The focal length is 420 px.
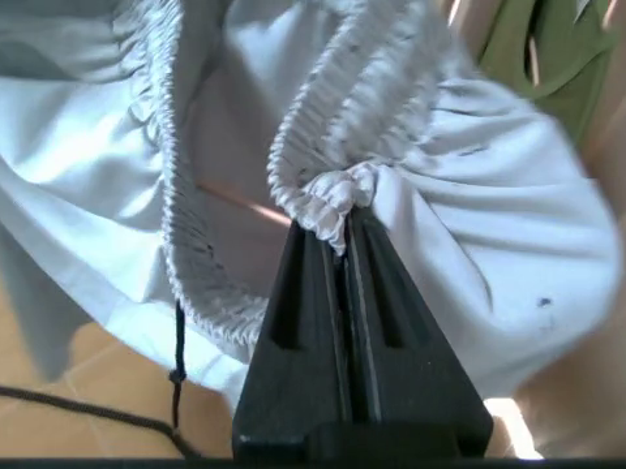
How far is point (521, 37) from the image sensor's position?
535 mm

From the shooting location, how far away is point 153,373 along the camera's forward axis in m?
1.015

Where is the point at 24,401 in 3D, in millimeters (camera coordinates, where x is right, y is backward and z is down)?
(-659, -943, 382)

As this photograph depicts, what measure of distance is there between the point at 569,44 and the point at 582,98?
6.7 centimetres

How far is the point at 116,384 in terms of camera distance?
98.6 centimetres

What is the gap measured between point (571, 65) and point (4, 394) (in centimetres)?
124.5

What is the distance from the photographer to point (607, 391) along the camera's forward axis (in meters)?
0.764

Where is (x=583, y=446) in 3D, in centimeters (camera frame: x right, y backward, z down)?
(55.2, -87.6, 43.3)

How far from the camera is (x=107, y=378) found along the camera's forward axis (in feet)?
3.257

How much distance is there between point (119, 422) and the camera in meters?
0.930

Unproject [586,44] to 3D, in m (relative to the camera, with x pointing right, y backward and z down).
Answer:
(0.311, -0.491, -0.216)

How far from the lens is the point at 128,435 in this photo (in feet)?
3.009

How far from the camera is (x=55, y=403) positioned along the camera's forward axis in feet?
3.108

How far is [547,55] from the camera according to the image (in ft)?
1.731
